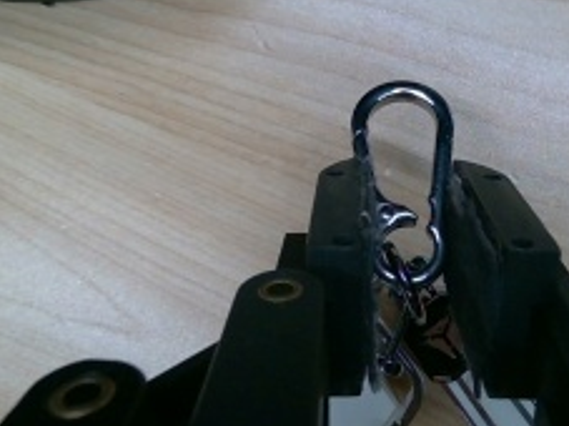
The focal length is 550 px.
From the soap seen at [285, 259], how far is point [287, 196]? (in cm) This photo doesn't show any soap.
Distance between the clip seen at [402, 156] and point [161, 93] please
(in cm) My estimate is 6.6 centimeters.
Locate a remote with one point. The camera can't see the remote from here.
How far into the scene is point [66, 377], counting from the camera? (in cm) Roughly 6.6 centimeters.
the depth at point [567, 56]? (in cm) Around 13.3 centimeters.
